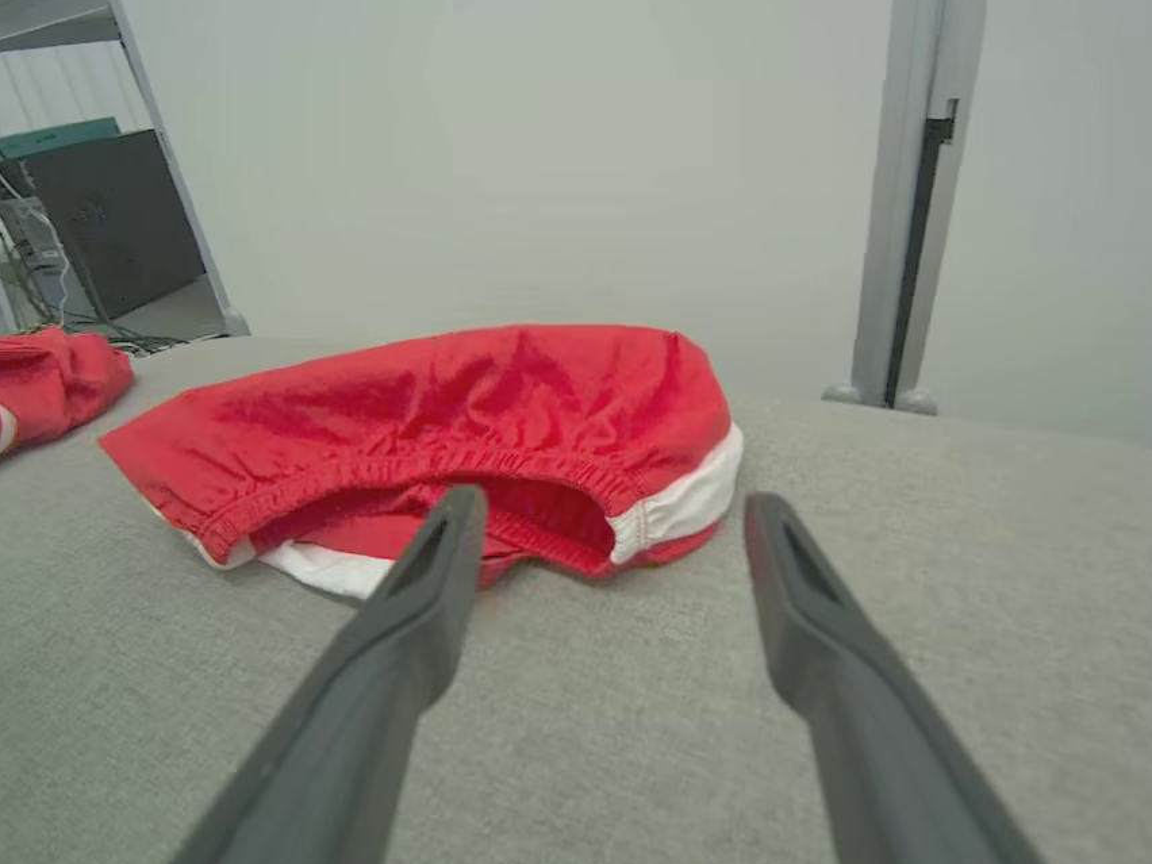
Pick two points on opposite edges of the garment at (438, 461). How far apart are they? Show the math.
Real span: about 25.7 cm
Edge pixels: (137, 487), (742, 435)
Apparent span = sqrt((742 - 137)^2 + (487 - 435)^2) = 607 px
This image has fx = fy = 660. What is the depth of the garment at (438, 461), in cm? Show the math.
Depth = focal length * real span / apparent span = 660 * 25.7 / 607 = 27.9 cm
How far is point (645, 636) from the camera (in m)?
0.24
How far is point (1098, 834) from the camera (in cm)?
17.0
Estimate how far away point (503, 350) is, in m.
0.29
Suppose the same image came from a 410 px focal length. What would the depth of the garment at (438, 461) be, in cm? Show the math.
Depth = focal length * real span / apparent span = 410 * 25.7 / 607 = 17.4 cm
